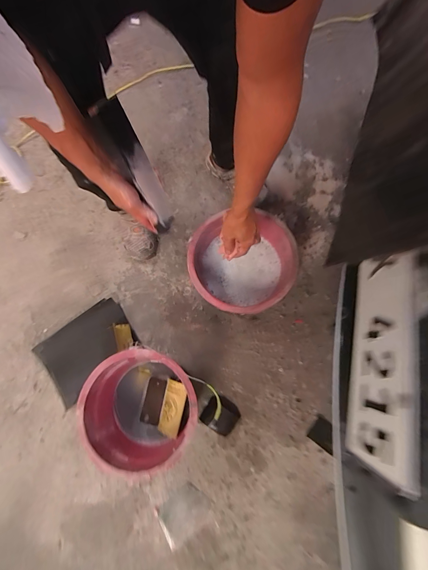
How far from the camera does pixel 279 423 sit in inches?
33.99

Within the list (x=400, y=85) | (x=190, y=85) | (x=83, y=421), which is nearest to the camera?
(x=400, y=85)

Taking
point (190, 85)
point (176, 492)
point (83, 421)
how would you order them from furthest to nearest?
point (190, 85), point (176, 492), point (83, 421)

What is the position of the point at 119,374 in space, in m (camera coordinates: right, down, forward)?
(-0.255, 0.243, 0.784)

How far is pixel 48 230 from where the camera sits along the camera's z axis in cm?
104.3

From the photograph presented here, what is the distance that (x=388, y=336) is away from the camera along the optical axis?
0.35m

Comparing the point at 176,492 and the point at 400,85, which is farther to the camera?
the point at 176,492

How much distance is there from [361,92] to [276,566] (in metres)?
1.56

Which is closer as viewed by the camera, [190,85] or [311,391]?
[311,391]

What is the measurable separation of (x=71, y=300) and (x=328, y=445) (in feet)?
3.00

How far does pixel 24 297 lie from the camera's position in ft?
3.25

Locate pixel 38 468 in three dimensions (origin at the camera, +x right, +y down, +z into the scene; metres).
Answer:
(-0.545, 0.571, 0.905)

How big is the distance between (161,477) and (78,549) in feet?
1.06

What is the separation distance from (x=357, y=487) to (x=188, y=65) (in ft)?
4.67

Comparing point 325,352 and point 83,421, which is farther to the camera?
point 325,352

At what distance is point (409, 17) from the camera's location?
446 mm

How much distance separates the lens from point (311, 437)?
0.85m

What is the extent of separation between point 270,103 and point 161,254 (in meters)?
0.70

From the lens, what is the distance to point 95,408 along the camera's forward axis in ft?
2.44

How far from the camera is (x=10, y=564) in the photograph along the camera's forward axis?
33.46 inches

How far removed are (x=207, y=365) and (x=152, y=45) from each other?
1.30 meters

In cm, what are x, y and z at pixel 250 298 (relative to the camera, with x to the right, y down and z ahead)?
(10.1, 3.8, 81.3)

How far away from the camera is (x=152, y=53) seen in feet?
3.98
